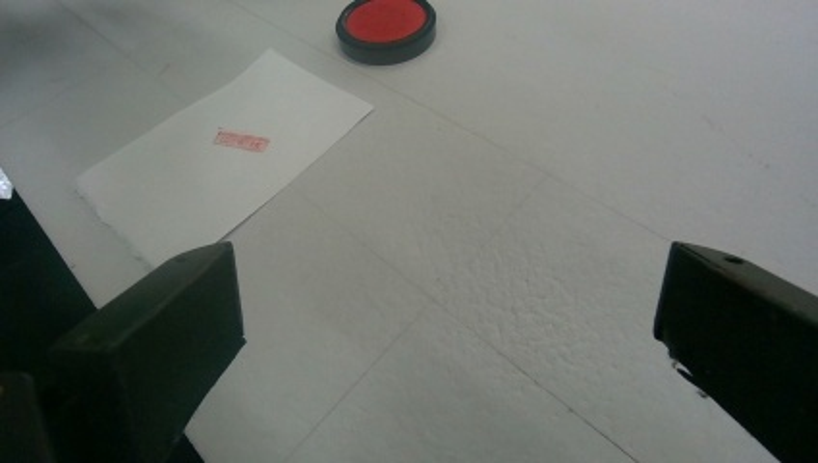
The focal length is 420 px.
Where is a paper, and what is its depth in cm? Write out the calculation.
Location: (174, 190)
Edge pixels: (116, 229), (332, 87)
Span in pixels = sqrt((332 - 116)^2 + (229 - 87)^2) = 258 px
True span ≈ 14.9 cm
Distance from the camera = focal length * true span / span in pixels = 420 * 14.9 / 258 = 24.3 cm
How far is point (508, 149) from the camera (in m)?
0.230
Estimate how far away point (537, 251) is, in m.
0.195
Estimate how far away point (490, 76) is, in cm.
26.3
